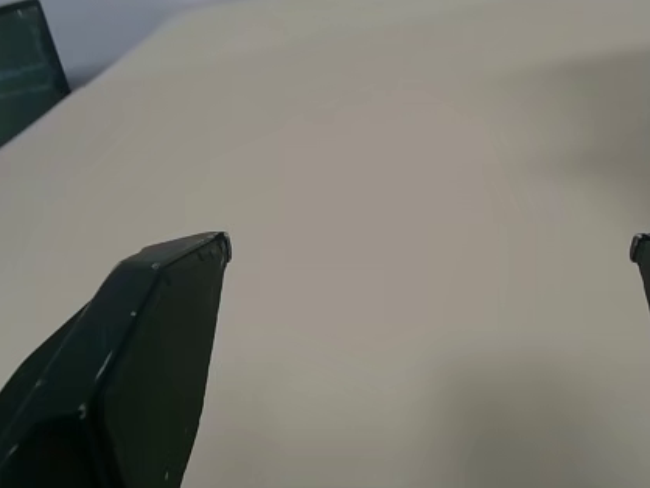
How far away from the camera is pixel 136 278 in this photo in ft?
0.25

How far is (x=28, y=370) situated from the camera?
0.07 meters

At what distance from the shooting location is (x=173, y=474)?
8.0 centimetres

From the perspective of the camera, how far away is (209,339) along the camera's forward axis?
9.5 cm

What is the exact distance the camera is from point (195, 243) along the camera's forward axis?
92 millimetres

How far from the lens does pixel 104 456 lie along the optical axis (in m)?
0.06
